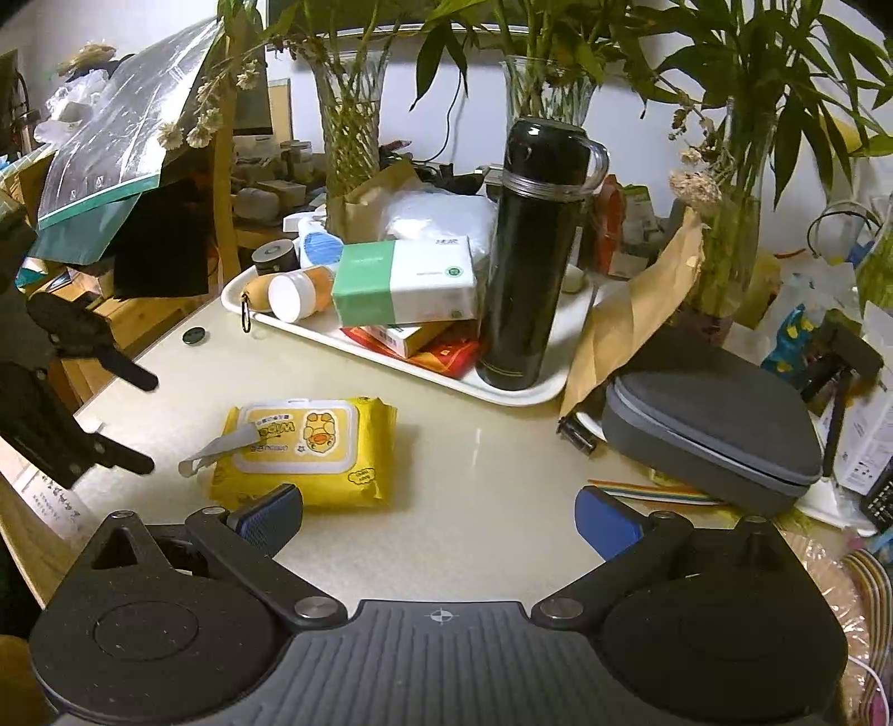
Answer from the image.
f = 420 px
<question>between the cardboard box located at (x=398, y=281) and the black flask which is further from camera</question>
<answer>the cardboard box</answer>
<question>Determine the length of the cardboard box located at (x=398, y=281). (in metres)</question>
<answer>~0.13 metres</answer>
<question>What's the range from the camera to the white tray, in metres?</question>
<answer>~0.44 metres</answer>
